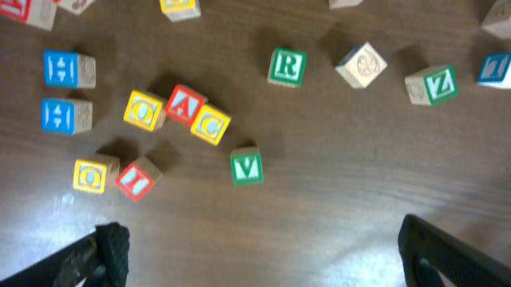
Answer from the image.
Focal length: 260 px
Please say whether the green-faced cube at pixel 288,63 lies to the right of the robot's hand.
Yep
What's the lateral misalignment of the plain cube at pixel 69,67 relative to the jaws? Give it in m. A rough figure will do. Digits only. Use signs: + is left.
+0.17
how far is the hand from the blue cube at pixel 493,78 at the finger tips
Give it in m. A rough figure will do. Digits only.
0.31
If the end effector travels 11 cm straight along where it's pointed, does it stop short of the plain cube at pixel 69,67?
Yep
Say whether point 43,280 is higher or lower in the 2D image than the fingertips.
Lower
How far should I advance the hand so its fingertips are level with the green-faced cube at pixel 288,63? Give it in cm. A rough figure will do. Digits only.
18
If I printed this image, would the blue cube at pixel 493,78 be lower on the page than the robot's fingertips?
Nope
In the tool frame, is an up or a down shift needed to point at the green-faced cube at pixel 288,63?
up
